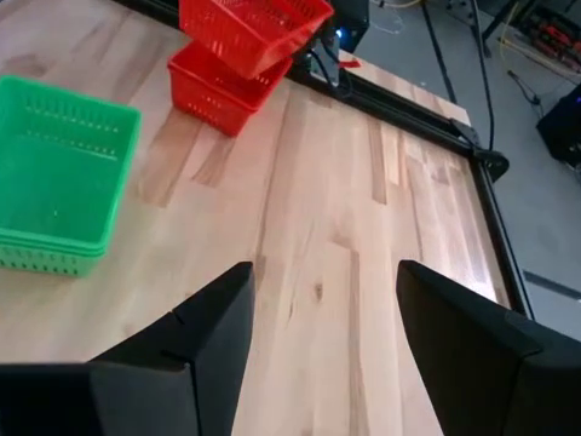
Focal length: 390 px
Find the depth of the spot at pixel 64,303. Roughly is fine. 31 centimeters or so.
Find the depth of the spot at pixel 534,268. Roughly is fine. 208 centimeters or so.
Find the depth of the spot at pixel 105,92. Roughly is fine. 46 centimeters or so.
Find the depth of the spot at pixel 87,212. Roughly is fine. 36 centimeters or so.
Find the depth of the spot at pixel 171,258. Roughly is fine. 37 centimeters or so.
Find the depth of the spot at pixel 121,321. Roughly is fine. 32 centimeters or so.
